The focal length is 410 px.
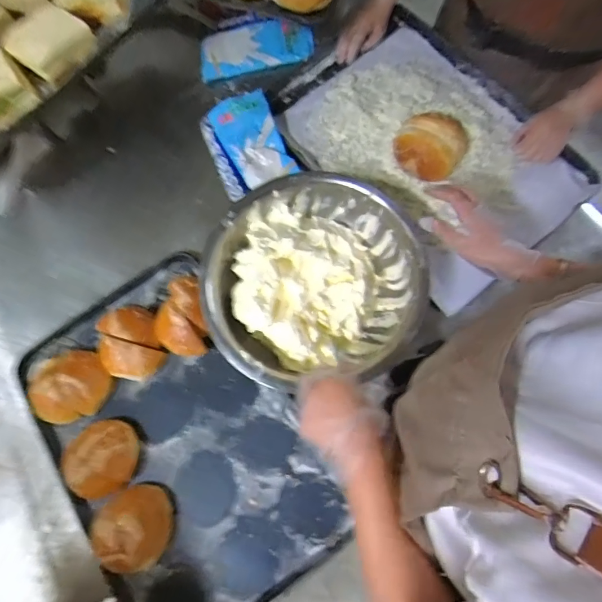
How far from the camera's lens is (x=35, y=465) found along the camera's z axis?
752 millimetres

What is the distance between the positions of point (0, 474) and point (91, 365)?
0.26 meters

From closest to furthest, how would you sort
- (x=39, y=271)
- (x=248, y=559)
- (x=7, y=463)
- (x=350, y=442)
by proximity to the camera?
(x=350, y=442) < (x=248, y=559) < (x=7, y=463) < (x=39, y=271)

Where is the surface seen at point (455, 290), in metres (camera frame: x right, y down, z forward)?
(0.315, -0.022, 0.828)

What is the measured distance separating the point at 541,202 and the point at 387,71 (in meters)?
0.42

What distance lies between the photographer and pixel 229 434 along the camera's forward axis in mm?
728

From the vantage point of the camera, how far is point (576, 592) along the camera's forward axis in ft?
0.60

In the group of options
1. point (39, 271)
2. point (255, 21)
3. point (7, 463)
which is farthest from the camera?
point (255, 21)

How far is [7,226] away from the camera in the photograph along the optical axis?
856 mm

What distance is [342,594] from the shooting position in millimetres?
1364

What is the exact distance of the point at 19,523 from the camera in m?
0.73

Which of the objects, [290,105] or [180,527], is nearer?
[180,527]

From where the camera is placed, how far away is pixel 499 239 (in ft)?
1.89

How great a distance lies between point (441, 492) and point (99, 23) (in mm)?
929

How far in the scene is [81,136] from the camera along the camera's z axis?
89.7 cm

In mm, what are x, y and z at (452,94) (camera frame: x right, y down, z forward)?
(318, -433, 853)

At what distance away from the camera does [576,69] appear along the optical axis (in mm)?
783

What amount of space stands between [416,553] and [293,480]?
1.113ft

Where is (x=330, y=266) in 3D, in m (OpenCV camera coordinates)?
(0.051, -0.060, 0.714)

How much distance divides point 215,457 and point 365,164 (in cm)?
63.2

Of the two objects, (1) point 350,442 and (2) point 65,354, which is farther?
(2) point 65,354

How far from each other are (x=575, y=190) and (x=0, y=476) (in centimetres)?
120.6

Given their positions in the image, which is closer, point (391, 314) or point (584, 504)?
point (584, 504)
